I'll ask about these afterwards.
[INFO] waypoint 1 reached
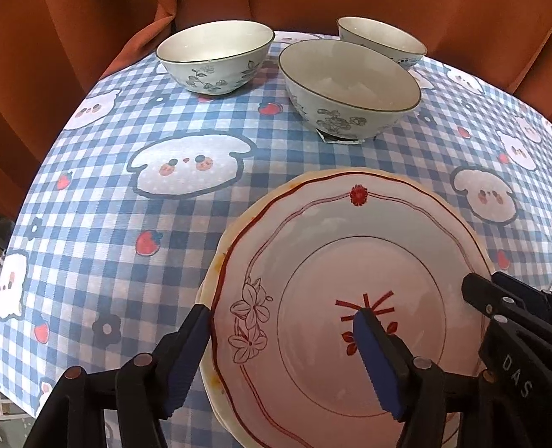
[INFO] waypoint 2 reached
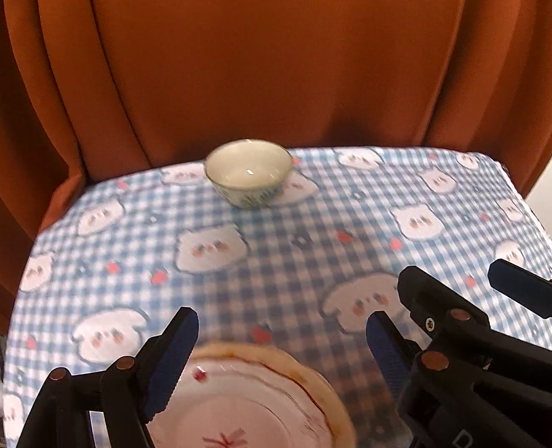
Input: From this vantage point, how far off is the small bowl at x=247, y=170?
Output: 39.9 centimetres
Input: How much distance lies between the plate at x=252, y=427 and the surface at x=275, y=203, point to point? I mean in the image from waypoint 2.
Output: 30.9 centimetres
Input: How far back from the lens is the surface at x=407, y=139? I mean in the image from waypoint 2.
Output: 51.1 centimetres
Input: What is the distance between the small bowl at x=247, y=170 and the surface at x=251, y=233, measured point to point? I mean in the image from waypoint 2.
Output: 10.3 centimetres
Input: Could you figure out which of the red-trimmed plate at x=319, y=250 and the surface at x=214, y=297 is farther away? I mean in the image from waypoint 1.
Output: The red-trimmed plate at x=319, y=250
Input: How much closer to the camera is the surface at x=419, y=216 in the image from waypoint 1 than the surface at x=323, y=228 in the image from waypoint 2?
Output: 22.1 centimetres
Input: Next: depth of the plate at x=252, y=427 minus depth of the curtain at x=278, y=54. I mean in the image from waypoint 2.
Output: -16.9 centimetres
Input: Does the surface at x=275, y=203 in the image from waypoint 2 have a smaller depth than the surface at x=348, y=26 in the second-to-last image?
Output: No
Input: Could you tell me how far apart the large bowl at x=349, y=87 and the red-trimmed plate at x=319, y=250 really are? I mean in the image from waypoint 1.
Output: 17.5 centimetres
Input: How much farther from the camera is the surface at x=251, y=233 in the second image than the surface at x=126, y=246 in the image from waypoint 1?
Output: 17.7 centimetres
